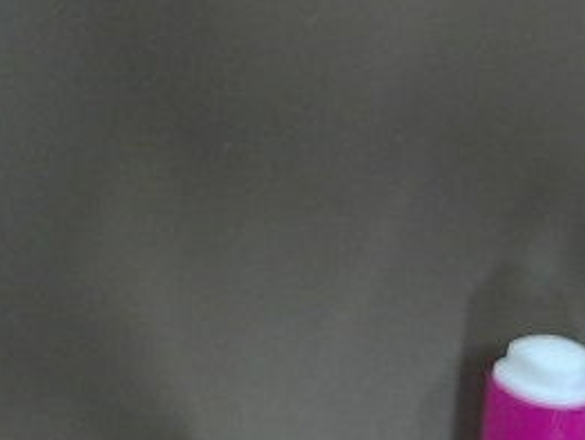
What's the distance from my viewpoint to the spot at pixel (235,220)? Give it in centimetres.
It's about 15.2 centimetres away.
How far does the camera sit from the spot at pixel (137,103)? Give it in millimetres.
The depth is 149 millimetres.
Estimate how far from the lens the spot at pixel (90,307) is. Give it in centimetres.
Estimated at 15.6 centimetres.
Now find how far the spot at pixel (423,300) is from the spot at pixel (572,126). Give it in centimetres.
The distance is about 3.4 centimetres.
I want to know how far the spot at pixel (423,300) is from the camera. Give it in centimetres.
That's 15.2 centimetres.
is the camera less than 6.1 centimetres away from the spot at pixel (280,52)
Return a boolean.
False
